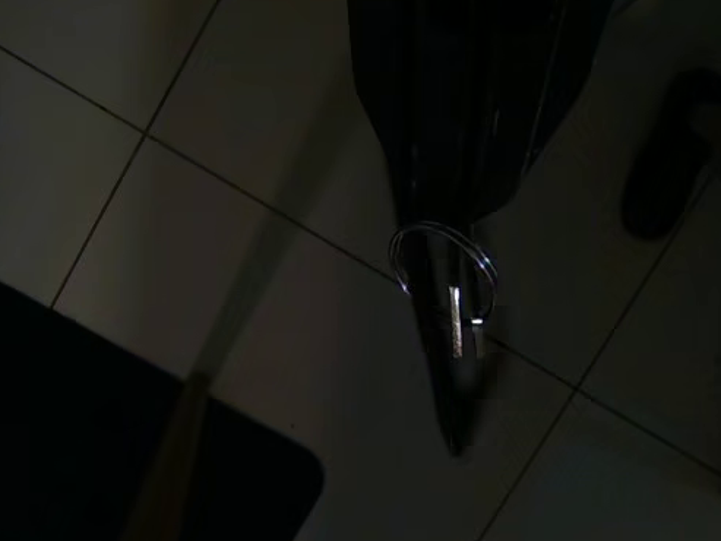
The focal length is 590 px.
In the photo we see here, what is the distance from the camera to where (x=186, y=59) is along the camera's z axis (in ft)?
2.129

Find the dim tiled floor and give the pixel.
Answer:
[230,108]

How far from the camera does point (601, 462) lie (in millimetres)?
649

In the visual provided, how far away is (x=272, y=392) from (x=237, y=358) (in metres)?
0.055

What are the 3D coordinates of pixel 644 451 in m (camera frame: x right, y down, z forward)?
(0.320, 0.204, 0.643)

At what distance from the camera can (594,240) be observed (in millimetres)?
615

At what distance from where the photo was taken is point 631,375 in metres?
0.632

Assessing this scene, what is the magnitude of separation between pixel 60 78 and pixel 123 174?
0.391ft

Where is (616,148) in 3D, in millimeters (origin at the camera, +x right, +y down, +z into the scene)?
(265, -126, 596)

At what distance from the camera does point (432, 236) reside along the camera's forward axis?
0.092m

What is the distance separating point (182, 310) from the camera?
0.678 m

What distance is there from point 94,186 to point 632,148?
577mm

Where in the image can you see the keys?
(452,296)

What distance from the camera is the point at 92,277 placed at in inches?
26.90

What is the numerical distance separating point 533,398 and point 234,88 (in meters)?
0.470

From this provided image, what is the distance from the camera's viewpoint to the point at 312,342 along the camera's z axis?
669mm
